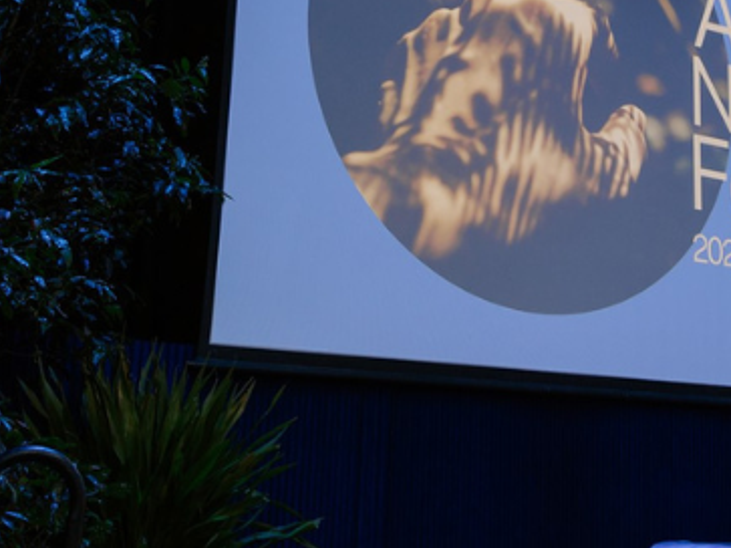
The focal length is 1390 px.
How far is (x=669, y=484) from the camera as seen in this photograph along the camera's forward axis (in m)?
5.80

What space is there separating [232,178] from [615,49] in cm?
185

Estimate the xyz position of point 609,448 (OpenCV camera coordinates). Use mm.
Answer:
(1004, 721, 5695)

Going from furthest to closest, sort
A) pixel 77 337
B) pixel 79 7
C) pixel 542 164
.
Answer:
pixel 542 164
pixel 77 337
pixel 79 7

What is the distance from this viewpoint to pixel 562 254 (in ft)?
18.3

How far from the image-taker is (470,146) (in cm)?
545

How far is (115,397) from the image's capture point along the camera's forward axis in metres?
4.39

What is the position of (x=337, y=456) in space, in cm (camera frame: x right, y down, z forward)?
(-9, 66, 516)

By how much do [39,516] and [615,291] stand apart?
9.09 ft

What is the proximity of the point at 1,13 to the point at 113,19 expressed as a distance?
34 cm

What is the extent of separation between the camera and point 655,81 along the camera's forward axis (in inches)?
235

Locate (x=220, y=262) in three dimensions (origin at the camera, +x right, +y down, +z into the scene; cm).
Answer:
(-50, -4, 502)

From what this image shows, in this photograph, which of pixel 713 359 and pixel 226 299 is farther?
pixel 713 359

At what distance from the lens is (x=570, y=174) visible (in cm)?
565

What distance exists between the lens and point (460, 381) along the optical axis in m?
5.30

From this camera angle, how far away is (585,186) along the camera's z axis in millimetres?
5675

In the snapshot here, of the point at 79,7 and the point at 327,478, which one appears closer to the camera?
the point at 79,7

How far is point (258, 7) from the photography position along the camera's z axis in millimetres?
5218

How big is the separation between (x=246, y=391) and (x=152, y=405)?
33cm

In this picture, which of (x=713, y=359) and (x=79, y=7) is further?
(x=713, y=359)

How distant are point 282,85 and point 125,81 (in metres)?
1.24

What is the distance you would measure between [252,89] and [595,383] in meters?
1.79

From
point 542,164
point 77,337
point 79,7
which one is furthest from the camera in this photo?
point 542,164
